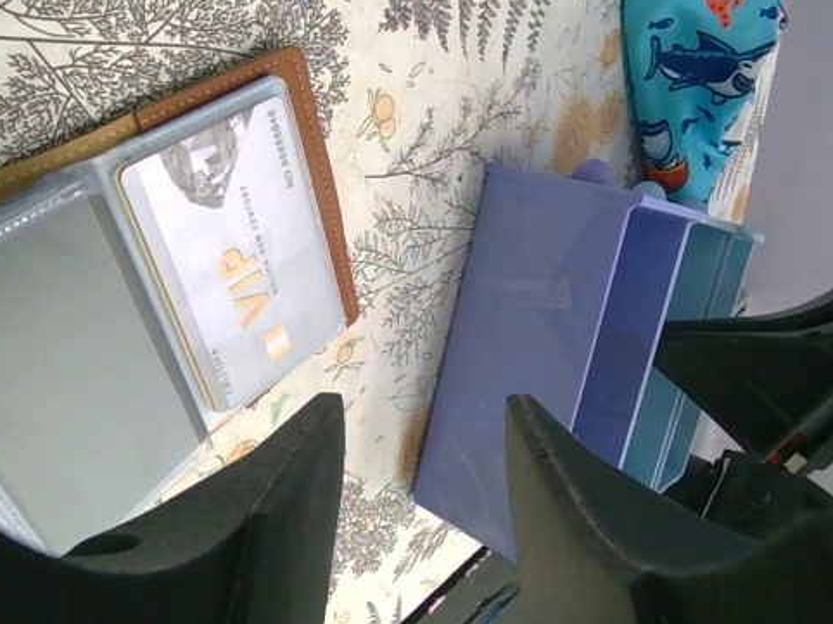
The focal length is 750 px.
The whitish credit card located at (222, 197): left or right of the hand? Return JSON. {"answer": "left"}
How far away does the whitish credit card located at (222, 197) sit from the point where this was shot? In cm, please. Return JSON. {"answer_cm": 21}
